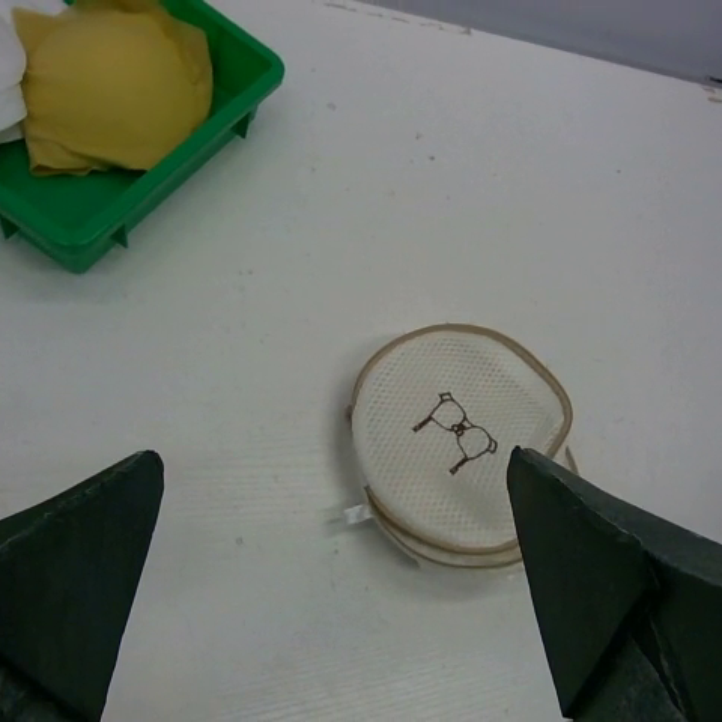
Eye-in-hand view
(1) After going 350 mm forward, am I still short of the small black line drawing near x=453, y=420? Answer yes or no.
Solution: no
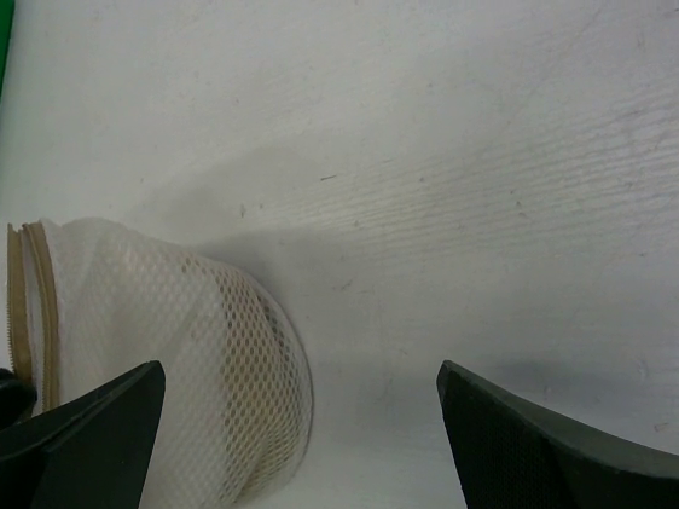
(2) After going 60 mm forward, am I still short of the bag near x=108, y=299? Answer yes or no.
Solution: no
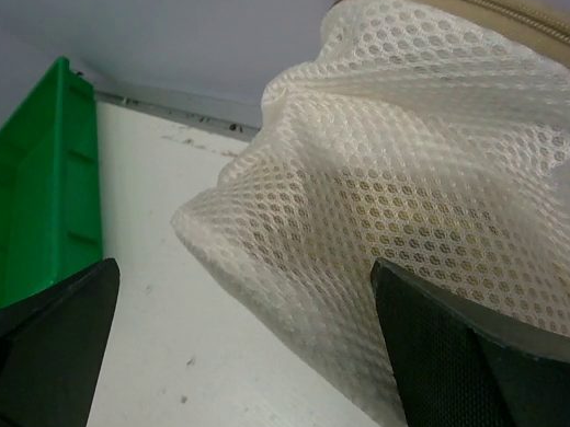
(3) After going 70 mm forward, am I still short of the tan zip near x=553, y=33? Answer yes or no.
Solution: no
